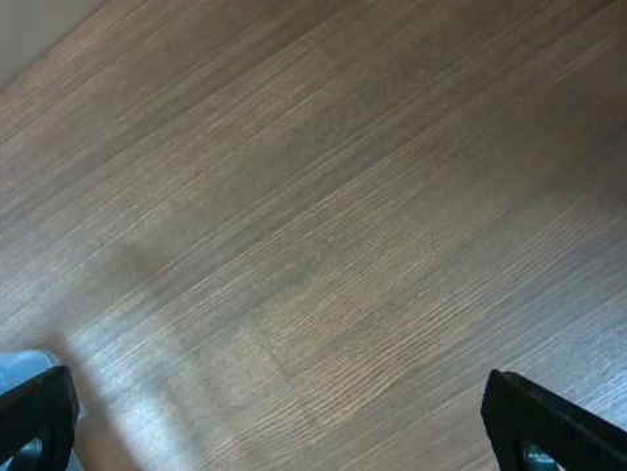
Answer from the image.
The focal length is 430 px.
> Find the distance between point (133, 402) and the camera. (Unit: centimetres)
32.0
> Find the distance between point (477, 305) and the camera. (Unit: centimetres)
31.2
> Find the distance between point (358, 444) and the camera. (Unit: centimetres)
30.9
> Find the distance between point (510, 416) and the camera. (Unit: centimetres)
8.8
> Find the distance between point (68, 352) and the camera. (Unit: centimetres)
32.6
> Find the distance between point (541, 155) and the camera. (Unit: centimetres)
31.8
